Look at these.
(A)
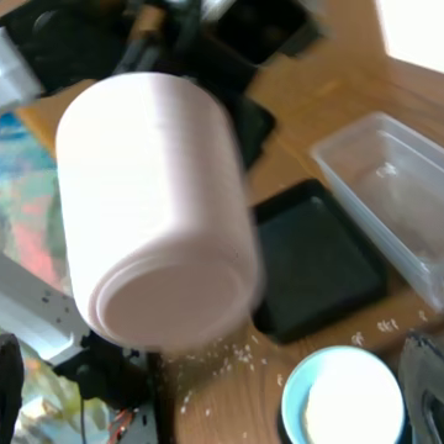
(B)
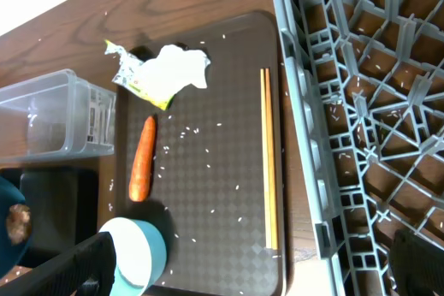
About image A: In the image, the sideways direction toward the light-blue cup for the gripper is right.
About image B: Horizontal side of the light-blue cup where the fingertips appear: right
